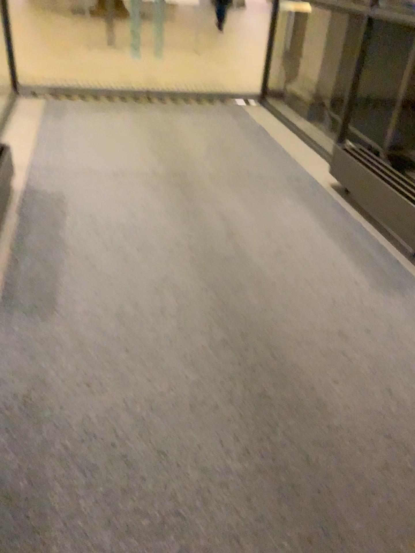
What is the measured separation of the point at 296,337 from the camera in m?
2.05

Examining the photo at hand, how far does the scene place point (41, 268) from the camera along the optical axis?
2.36 meters

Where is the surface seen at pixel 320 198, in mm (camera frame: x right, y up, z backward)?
(823, 522, -3342)

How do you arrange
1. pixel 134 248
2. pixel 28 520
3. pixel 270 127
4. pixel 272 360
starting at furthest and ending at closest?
1. pixel 270 127
2. pixel 134 248
3. pixel 272 360
4. pixel 28 520

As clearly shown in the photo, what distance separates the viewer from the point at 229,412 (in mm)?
1671

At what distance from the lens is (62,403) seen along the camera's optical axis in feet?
5.40

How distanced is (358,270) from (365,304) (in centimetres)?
31

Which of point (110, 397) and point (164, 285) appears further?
point (164, 285)

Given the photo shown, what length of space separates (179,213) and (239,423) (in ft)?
5.45

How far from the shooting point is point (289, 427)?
5.36 ft

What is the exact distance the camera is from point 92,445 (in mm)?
1518

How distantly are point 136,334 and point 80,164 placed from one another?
81.9 inches

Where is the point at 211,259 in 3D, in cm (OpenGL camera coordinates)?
(3, 6, -255)

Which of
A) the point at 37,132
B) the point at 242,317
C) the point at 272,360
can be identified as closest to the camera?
the point at 272,360

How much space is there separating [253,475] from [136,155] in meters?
2.98

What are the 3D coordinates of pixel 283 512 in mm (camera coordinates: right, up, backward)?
(228, -721, -1373)

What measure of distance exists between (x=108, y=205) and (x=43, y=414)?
66.8 inches

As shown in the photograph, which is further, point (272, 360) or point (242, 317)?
point (242, 317)

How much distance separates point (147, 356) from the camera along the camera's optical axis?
1.88 m

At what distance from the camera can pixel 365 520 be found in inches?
53.9

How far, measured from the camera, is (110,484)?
1409mm

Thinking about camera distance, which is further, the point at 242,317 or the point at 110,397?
the point at 242,317

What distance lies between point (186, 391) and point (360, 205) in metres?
2.02
